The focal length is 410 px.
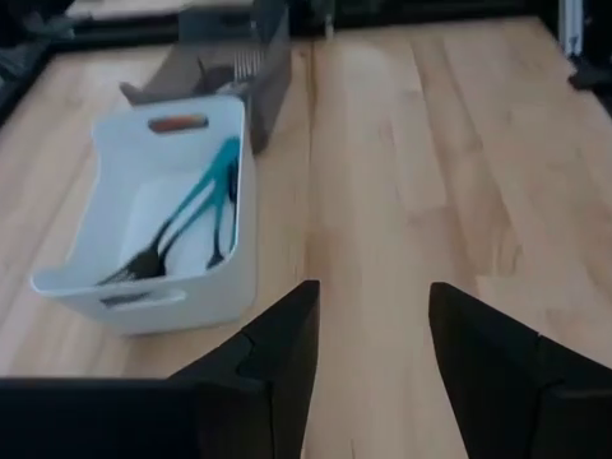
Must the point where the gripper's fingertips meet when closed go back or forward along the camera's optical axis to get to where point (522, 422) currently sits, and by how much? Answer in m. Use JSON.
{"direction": "back", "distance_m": 0.047}

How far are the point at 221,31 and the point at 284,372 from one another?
2.016 feet

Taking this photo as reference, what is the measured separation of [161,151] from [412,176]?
0.832ft

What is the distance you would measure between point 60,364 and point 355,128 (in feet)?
1.165

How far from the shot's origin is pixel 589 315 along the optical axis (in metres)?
0.296

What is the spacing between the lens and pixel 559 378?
0.056 m

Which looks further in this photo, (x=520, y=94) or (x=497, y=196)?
(x=520, y=94)

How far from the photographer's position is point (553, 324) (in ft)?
0.971

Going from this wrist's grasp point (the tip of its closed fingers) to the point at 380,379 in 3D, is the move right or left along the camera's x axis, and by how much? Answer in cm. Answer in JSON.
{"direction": "right", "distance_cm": 3.3}

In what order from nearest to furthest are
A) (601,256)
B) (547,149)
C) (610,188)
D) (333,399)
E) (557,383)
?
1. (557,383)
2. (333,399)
3. (601,256)
4. (610,188)
5. (547,149)

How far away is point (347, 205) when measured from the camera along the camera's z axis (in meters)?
0.396

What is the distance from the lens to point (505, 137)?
429 mm

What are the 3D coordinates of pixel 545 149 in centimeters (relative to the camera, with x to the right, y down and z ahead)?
(25.1, -8.4, 41.1)

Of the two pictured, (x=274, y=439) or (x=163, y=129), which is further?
(x=163, y=129)

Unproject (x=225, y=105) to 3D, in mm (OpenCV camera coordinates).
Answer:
(-73, -114, 388)

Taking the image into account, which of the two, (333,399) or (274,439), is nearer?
(274,439)

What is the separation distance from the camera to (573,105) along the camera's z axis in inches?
17.69

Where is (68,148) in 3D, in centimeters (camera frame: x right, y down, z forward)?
(-27.7, -9.5, 50.8)

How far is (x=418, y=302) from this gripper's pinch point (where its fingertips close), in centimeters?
23.0

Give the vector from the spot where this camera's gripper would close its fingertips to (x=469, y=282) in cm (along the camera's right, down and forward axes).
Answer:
(11.4, 2.3, 22.0)

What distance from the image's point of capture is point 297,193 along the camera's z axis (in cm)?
41.5

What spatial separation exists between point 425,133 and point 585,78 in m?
0.222

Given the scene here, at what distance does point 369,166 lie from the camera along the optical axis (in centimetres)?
42.6

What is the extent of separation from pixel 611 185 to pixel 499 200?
0.369 feet

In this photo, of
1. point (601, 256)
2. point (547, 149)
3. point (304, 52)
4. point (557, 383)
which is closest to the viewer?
point (557, 383)

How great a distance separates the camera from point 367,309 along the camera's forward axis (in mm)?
327

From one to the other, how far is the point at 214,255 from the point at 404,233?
170 mm
